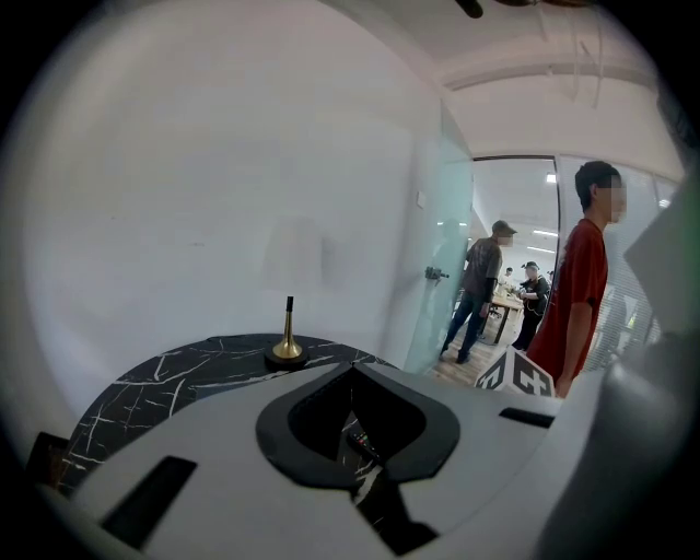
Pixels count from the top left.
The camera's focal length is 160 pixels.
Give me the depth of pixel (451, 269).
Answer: Depth: 55.6 inches.
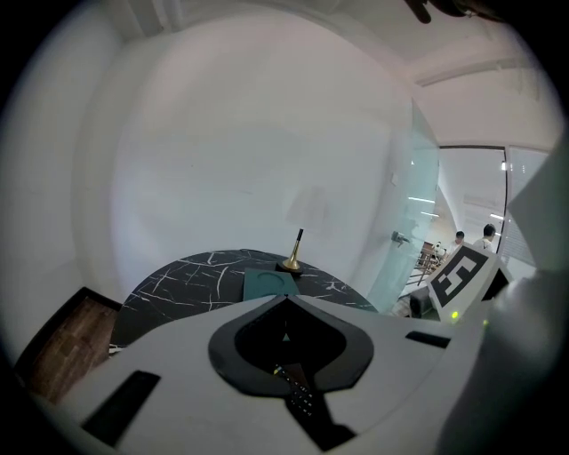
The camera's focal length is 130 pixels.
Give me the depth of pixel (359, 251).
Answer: Depth: 36.8 inches.
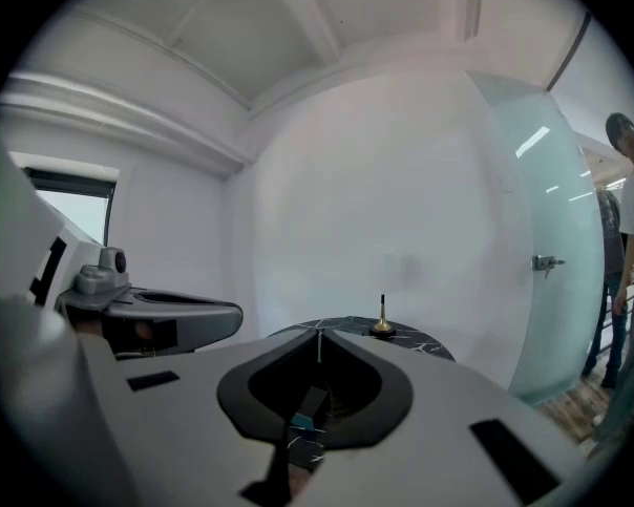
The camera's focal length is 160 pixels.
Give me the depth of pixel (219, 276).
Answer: Depth: 59.4 inches.
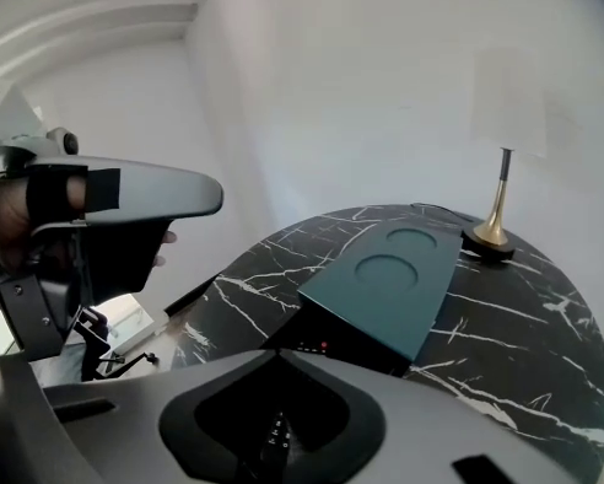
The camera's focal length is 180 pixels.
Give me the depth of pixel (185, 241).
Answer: Depth: 49.3 inches.
